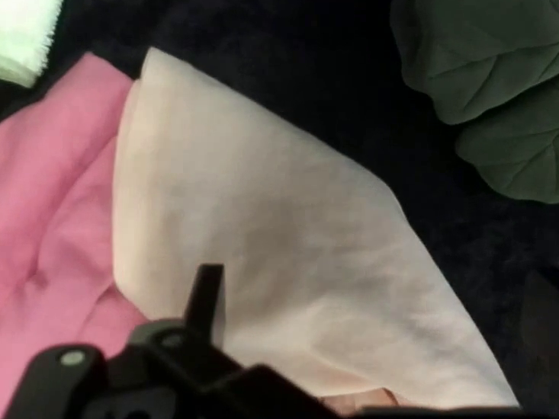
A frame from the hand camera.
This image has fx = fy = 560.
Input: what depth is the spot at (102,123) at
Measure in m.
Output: Roughly 0.231 m.
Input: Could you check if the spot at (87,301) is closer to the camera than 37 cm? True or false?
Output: True.
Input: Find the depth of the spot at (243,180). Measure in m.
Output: Close to 0.233 m.
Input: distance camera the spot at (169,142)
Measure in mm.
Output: It's roughly 226 mm from the lens.
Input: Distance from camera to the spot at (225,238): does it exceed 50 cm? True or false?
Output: False.
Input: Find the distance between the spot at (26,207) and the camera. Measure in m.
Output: Approximately 0.229 m.
